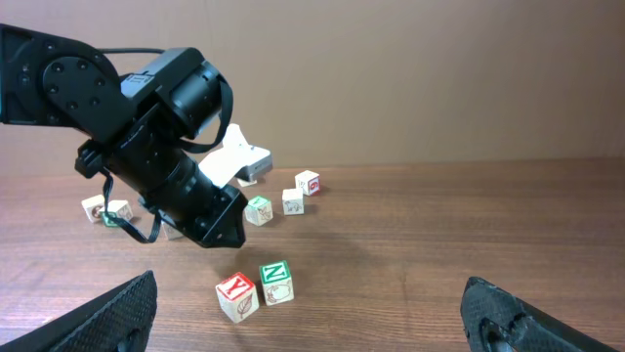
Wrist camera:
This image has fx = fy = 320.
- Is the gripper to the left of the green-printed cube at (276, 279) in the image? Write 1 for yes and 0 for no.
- 0
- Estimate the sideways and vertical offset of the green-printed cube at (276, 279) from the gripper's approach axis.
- 3.4 cm left; 15.9 cm down
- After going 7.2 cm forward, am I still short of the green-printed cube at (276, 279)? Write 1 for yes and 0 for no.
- 1
